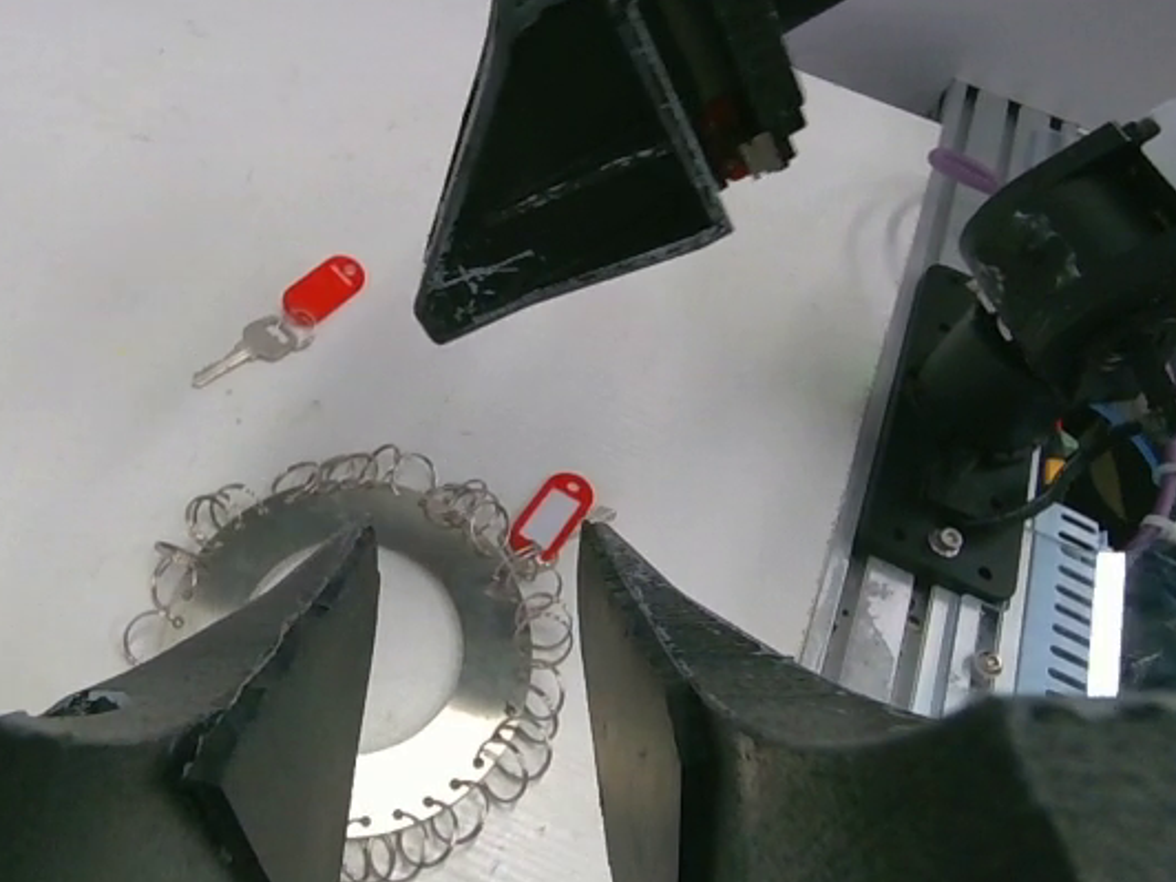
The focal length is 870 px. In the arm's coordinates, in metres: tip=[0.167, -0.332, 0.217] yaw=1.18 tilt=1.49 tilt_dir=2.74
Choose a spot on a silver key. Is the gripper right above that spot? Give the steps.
Silver key: at (270, 339)
Going straight down, the gripper lands at: (416, 801)
Error right in the picture ~ -0.081 m
Error up in the picture ~ 0.204 m
Picture right, in the arm's axes = (cos(yaw), sin(yaw)) = (cos(1.18), sin(1.18)) = (0.381, 0.925)
Picture up, in the arm's axes = (-sin(yaw), cos(yaw)) = (-0.925, 0.381)
Move = error right * picture right + error up * picture up = -0.081 * (0.381, 0.925) + 0.204 * (-0.925, 0.381) = (-0.220, 0.003) m
New position = tip + move = (0.167, -0.332) + (-0.220, 0.003) = (-0.053, -0.329) m
Distance to move = sqrt((-0.220)**2 + 0.003**2) = 0.220 m
Lined up (within 0.02 m)? 0.220 >= 0.02, so no
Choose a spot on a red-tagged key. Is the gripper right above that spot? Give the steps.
Red-tagged key: at (339, 277)
Going straight down, the gripper lands at: (416, 801)
Error right in the picture ~ -0.052 m
Error up in the picture ~ 0.241 m
Picture right, in the arm's axes = (cos(yaw), sin(yaw)) = (cos(1.18), sin(1.18)) = (0.381, 0.925)
Picture up, in the arm's axes = (-sin(yaw), cos(yaw)) = (-0.925, 0.381)
Move = error right * picture right + error up * picture up = -0.052 * (0.381, 0.925) + 0.241 * (-0.925, 0.381) = (-0.243, 0.044) m
New position = tip + move = (0.167, -0.332) + (-0.243, 0.044) = (-0.076, -0.288) m
Distance to move = sqrt((-0.243)**2 + 0.044**2) = 0.247 m
Lined up (within 0.02 m)? 0.247 >= 0.02, so no
